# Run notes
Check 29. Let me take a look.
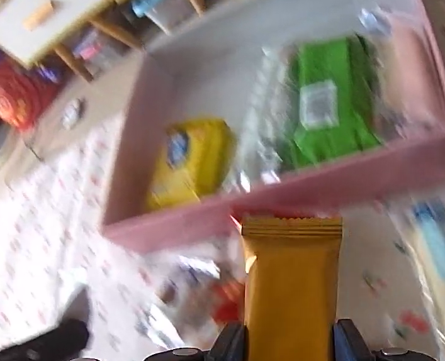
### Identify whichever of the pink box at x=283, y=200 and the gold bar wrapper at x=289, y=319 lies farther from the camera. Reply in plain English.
The pink box is further.

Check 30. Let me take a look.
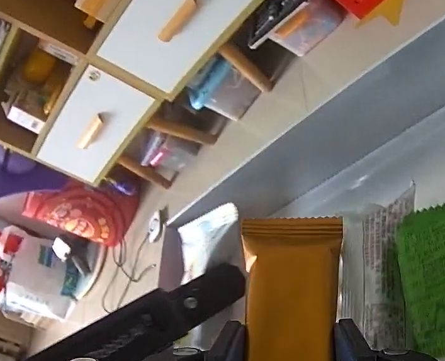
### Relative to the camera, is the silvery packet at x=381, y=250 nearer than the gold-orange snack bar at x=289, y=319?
No

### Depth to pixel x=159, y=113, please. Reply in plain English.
118.8 centimetres.

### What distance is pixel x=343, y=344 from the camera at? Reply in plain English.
Approximately 10.5 centimetres.

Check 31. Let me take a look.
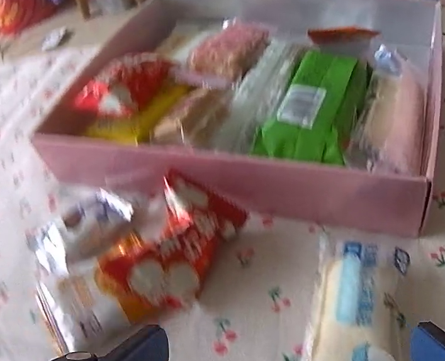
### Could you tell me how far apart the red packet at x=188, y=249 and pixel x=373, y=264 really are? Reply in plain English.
I'd say 9.2 centimetres.

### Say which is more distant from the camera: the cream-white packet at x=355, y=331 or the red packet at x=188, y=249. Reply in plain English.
It would be the red packet.

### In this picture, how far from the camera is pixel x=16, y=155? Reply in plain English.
I'd say 37.2 centimetres.

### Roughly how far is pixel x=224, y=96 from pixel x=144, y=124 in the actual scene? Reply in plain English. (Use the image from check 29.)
Looks like 7.3 centimetres.

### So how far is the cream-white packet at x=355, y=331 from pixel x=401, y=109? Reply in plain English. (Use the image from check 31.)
approx 14.1 centimetres

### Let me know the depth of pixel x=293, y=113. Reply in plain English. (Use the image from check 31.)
25.2 centimetres from the camera.

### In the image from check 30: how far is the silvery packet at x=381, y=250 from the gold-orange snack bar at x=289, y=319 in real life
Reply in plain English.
It comes to 6.5 centimetres.

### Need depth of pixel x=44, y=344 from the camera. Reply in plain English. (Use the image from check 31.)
About 24.0 centimetres.

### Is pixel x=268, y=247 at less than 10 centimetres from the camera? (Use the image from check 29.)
No

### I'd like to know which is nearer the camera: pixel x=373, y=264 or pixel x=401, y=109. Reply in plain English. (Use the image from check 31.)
That would be pixel x=373, y=264.

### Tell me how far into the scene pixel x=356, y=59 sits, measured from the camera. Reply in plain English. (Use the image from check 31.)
27.9 centimetres.

